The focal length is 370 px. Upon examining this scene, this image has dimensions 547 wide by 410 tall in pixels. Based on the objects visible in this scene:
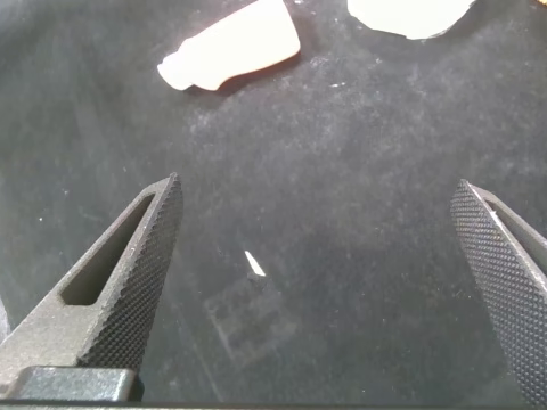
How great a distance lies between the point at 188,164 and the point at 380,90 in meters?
0.157

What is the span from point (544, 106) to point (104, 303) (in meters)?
0.272

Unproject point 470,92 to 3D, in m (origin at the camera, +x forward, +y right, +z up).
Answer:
(0.249, 0.135, 0.077)

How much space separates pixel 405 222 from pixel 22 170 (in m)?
0.339

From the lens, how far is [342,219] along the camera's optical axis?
24.4cm

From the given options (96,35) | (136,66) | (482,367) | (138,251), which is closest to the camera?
(138,251)

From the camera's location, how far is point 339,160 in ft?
0.854

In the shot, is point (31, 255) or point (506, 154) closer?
point (506, 154)

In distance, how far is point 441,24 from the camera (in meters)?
0.275

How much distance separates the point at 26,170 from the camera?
0.348 meters

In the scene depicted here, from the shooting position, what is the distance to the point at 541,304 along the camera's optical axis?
3.06 inches

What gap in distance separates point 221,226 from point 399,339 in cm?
14.0

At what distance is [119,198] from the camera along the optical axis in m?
0.305

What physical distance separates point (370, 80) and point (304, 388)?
0.218 meters

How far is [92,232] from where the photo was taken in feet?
0.990

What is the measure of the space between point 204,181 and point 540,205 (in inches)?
8.85

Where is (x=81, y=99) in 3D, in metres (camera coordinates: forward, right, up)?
(0.359, -0.182, 0.100)

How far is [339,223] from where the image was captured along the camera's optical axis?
24.4cm

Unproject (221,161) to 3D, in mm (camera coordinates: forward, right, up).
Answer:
(289, -40, 34)

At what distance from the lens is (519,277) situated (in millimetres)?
87

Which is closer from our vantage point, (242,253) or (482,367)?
(482,367)

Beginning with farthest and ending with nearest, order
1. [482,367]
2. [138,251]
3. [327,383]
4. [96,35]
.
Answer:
[96,35] > [327,383] > [482,367] > [138,251]

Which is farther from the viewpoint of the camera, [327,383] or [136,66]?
[136,66]
